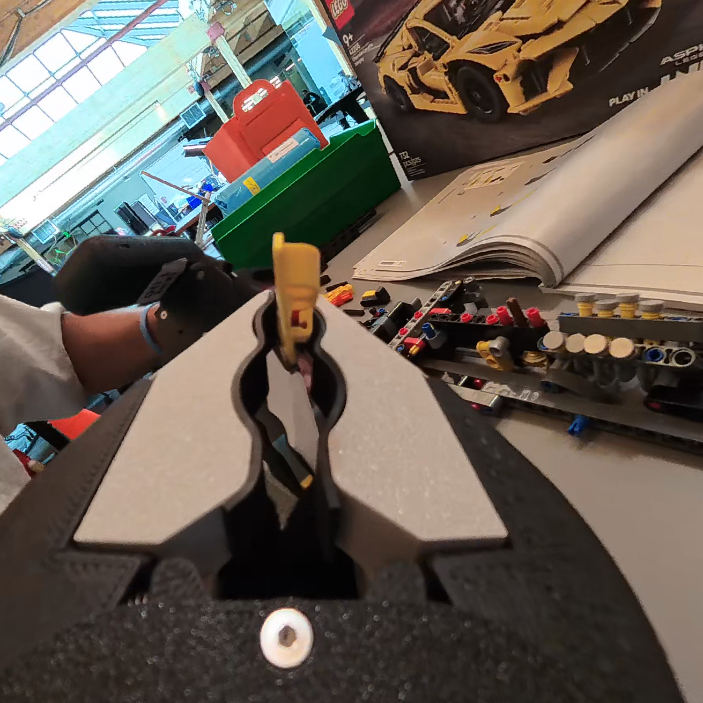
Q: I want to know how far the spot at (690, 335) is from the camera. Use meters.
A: Roughly 0.178 m from the viewpoint.
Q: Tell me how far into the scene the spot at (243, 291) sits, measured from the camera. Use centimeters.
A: The spot at (243, 291) sits about 26.4 cm away.
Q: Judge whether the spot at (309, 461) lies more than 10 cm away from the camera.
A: yes
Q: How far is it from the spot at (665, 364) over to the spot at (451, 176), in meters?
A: About 0.451 m apart.
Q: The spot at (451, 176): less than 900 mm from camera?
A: yes
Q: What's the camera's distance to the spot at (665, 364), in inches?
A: 6.8 in.
